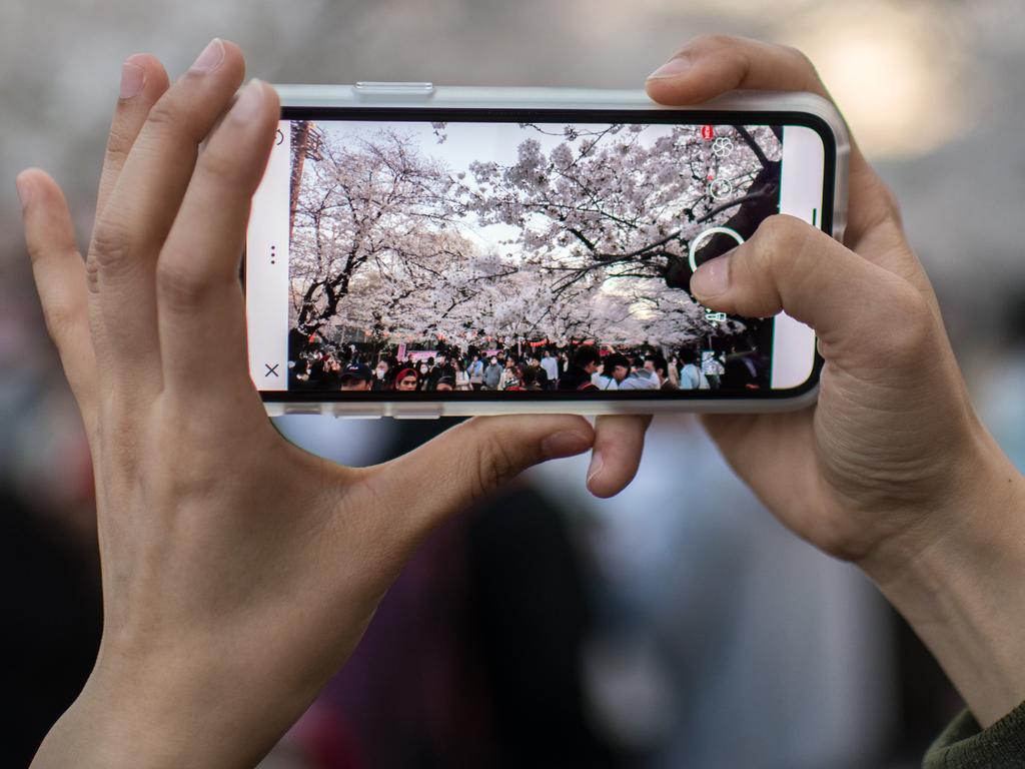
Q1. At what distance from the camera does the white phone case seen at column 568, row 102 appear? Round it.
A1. It's 10 in away.

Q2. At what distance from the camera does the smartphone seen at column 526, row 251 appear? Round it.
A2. It's 10 in away.

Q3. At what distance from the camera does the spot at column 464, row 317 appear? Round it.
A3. It's 10 in away.

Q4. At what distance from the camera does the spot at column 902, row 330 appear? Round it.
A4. It's 9 in away.

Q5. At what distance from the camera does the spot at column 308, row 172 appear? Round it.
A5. It's 10 in away.

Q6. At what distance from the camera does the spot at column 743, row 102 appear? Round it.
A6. It's 10 in away.

